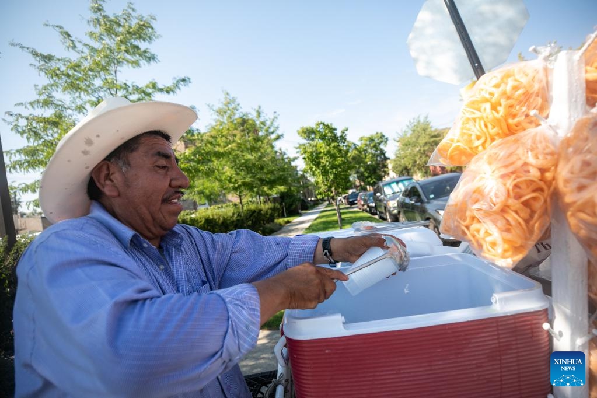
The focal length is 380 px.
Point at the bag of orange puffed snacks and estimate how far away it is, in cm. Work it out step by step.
Location: (505, 197)
Edges: (474, 252), (544, 127)
Span in the image = √((544 − 474)² + (252 − 127)²) = 143 px
Physical span ≈ 32.0 cm
Depth = focal length × physical span / span in the image = 380 × 32.0 / 143 = 85.0 cm
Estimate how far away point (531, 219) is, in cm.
83.9
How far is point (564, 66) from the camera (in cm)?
83.9
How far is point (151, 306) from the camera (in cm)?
74.7
